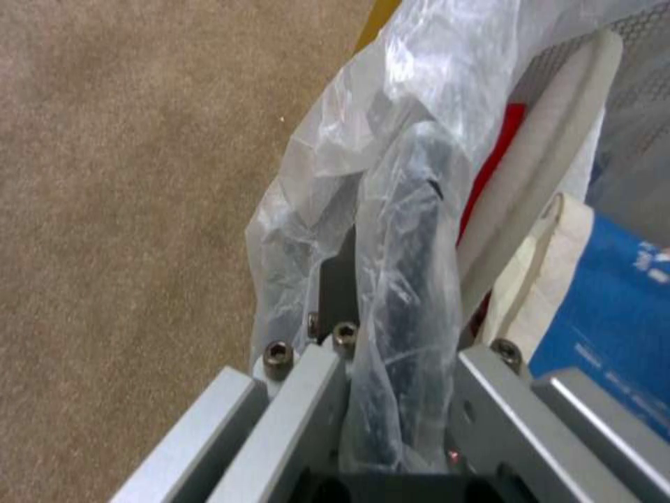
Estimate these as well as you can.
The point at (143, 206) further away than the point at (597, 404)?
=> yes
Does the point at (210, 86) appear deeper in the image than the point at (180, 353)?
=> yes
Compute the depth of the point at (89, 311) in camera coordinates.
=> It's about 34.9 centimeters away.
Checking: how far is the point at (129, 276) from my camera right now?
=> Around 37.3 centimeters.
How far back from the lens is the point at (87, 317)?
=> Its depth is about 34.7 centimeters.
